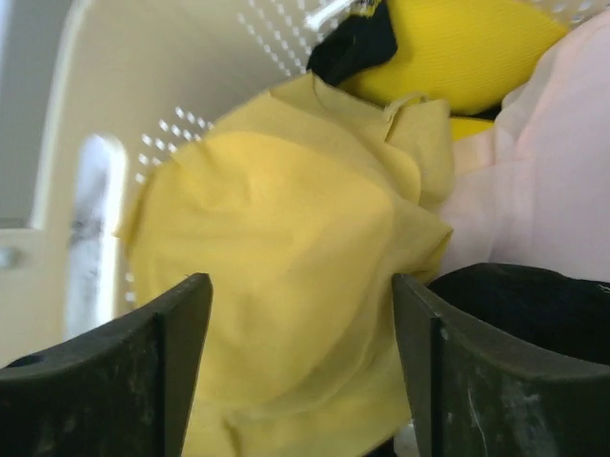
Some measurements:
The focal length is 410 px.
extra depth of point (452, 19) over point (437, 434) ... 7.4 cm.
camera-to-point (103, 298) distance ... 19.8 cm.
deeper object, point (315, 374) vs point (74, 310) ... Point (74, 310).
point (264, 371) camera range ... 15.8 cm.
